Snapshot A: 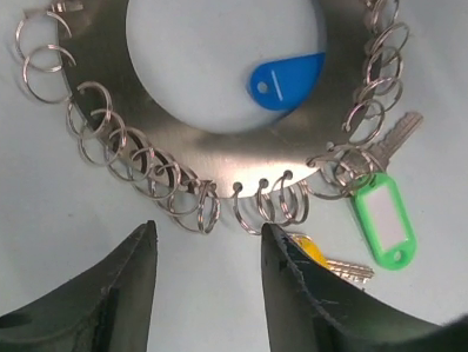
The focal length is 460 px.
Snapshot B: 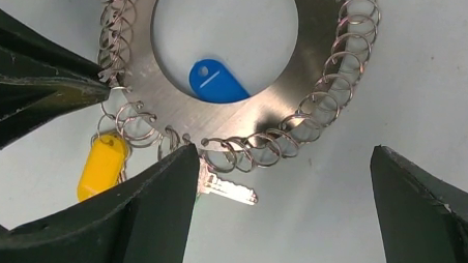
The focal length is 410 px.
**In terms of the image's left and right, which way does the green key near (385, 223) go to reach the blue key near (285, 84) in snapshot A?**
Left.

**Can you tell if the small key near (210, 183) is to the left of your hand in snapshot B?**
Yes.

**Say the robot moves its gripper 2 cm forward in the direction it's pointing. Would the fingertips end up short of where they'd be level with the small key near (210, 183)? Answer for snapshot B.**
Yes.

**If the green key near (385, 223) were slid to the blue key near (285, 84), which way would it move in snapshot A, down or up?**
Up.

